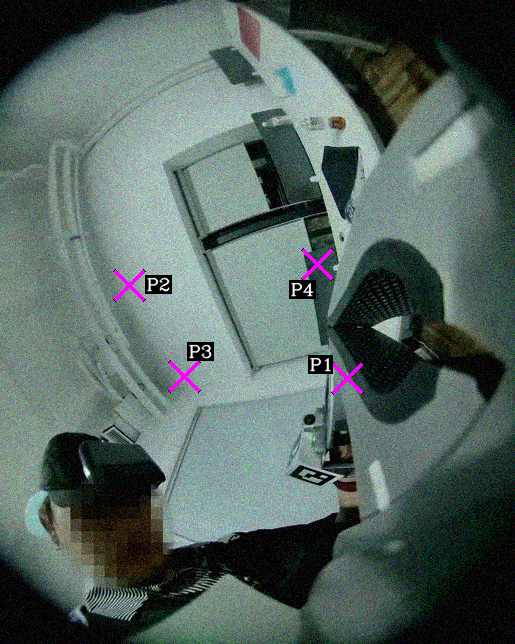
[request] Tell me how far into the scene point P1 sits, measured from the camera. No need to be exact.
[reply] 3 in
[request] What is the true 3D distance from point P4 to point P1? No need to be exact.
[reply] 43 in
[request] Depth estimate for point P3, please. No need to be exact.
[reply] 62 in
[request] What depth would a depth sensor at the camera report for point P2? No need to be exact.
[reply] 46 in
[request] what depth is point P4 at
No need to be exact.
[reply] 39 in
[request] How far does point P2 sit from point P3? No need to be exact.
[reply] 44 in
